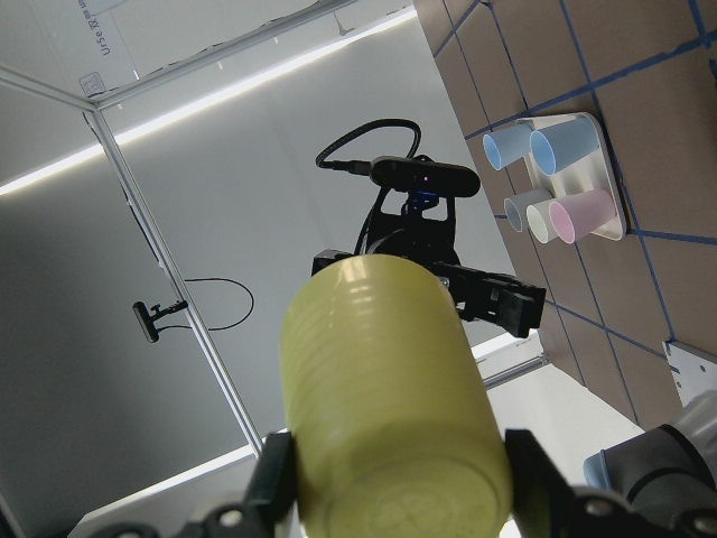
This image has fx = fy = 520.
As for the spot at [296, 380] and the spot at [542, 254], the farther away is the spot at [542, 254].
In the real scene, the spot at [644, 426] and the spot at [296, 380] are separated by 46 inches, point to point.
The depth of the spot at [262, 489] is 5 inches.
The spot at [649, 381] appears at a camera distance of 39 inches.
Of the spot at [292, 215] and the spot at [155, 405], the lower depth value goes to the spot at [292, 215].
